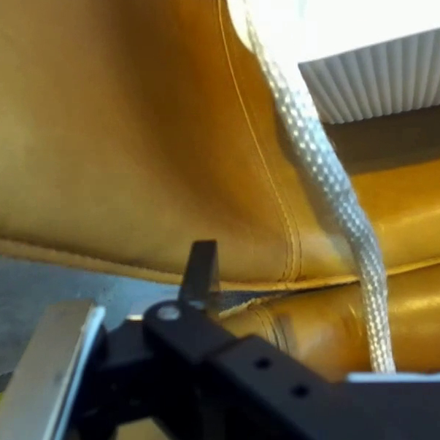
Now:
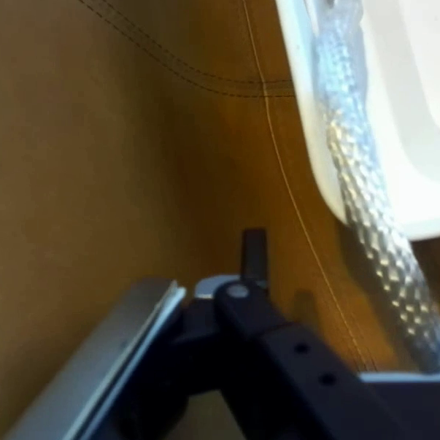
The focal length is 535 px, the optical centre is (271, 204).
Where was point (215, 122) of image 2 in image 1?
[171, 16]
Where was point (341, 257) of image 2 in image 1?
[279, 142]
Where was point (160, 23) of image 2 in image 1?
out of view
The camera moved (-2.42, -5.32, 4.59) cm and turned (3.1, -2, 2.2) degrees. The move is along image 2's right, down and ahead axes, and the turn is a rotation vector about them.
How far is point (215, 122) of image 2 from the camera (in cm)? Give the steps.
Same point in image 1: (171, 16)
Lens distortion: small
Corrected for the turn = (171, 16) rotated by (-3.1, 2, -2.2) degrees = (185, 52)
Shift in y = 52 − 122 = -70 px
Pixels from centre = 52 − 204 = -152 px
Depth = (focal length × move down − pixels from centre × move ahead) ÷ shift = (535 × (-5.32) − (-152) × 4.59) ÷ (-70) = (-2846.2 − (-697.68)) ÷ (-70) = -2148.52 ÷ (-70) = 30.7 cm
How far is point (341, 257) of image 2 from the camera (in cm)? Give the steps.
Same point in image 1: (279, 142)
Lens distortion: small
Corrected for the turn = (279, 142) rotated by (-3.1, 2, -2.2) degrees = (296, 171)
Shift in y = 171 − 257 = -86 px
Pixels from centre = 171 − 204 = -33 px
Depth = (focal length × move down − pixels from centre × move ahead) ÷ shift = (535 × (-5.32) − (-33) × 4.59) ÷ (-86) = (-2846.2 − (-151.47)) ÷ (-86) = -2694.73 ÷ (-86) = 31.3 cm
